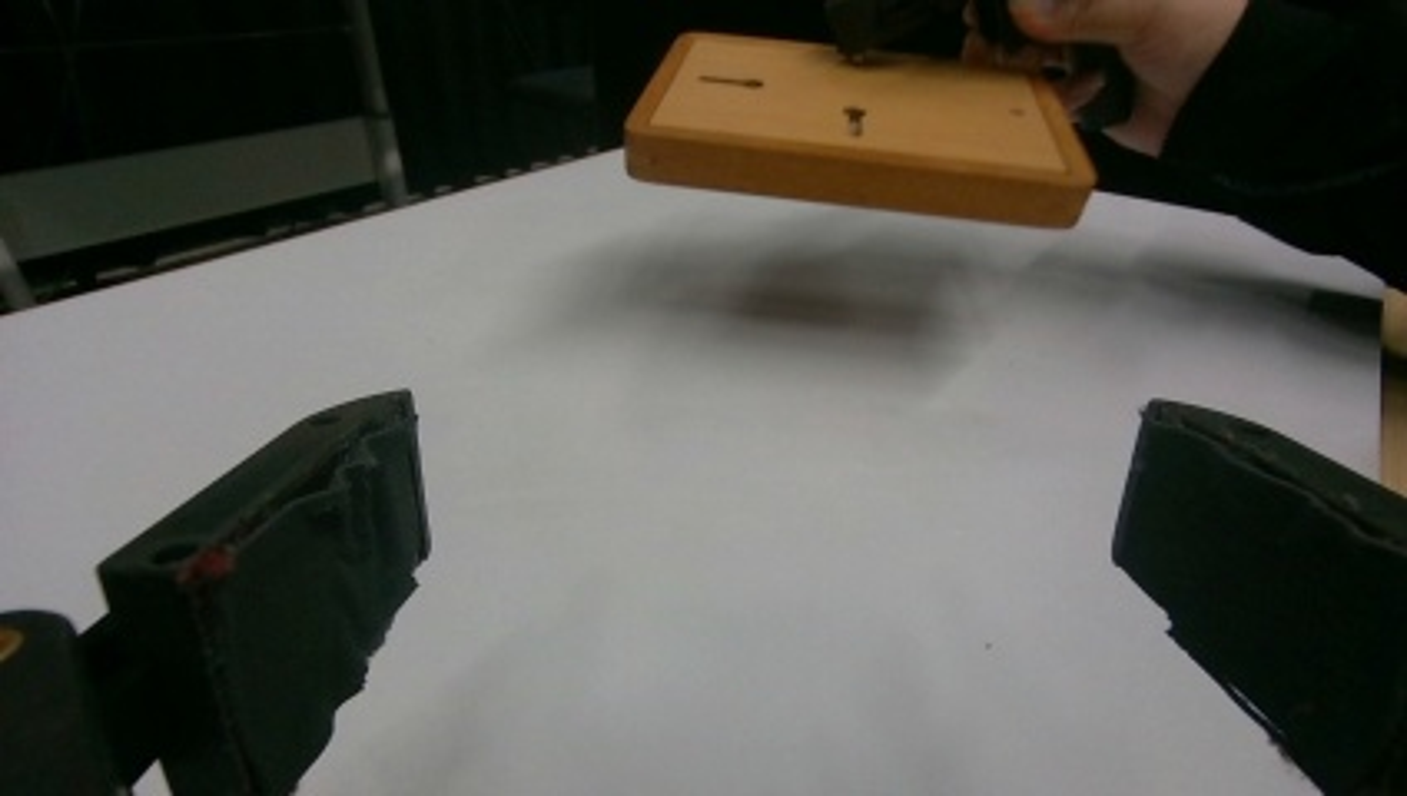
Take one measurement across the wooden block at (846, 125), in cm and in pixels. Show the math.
Physical size ≈ 16.9 cm
Edge pixels: (637, 101), (1082, 153)
Size in the image = sqrt((1082 - 637)^2 + (153 - 101)^2) = 448 px
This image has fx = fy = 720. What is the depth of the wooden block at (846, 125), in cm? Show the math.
Distance = focal length * physical size / size in the image = 720 * 16.9 / 448 = 27.2 cm
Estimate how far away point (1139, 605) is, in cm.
20.2
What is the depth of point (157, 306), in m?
0.341
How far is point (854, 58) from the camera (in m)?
0.332
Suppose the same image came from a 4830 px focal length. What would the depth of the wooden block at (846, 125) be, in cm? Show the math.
Distance = focal length * physical size / size in the image = 4830 * 16.9 / 448 = 182.2 cm
